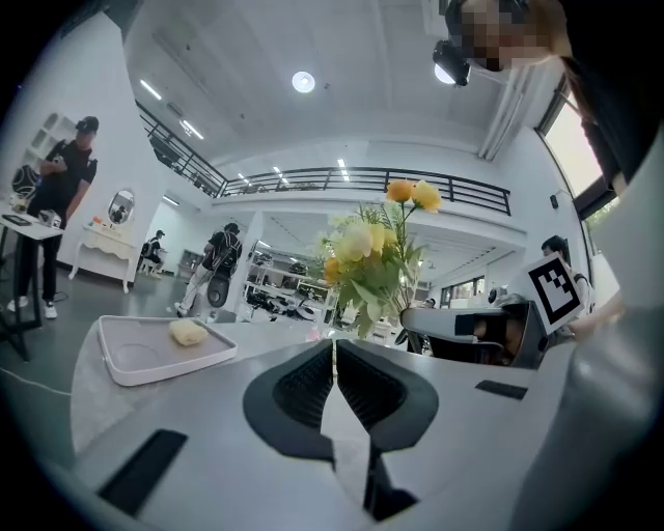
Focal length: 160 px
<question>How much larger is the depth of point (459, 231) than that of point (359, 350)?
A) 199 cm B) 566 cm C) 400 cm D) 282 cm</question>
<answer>A</answer>
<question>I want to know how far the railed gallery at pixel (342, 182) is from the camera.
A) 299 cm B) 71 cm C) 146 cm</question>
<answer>A</answer>
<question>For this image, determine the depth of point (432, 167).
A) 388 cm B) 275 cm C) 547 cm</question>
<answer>B</answer>
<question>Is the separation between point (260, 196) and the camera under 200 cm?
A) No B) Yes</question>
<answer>A</answer>
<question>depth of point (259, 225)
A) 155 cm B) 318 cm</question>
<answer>B</answer>
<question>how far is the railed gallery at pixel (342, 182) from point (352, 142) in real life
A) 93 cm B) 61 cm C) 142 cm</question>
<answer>C</answer>
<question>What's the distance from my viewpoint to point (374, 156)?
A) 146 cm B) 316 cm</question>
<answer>B</answer>
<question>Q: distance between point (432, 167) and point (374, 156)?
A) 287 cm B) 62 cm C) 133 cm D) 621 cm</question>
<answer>C</answer>
